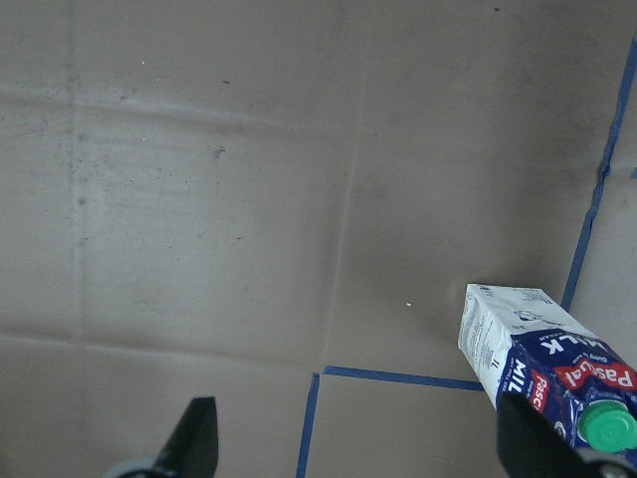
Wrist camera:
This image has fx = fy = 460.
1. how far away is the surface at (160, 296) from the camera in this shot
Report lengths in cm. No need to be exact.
Approximately 45 cm.
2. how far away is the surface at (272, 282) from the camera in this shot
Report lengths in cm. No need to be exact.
Approximately 45 cm.
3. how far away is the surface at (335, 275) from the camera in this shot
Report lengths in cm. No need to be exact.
Approximately 45 cm.
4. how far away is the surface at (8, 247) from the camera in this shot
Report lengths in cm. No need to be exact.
Approximately 44 cm.
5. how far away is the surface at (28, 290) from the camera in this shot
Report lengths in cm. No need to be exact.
Approximately 45 cm.
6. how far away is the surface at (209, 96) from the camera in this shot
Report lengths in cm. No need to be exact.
Approximately 41 cm.
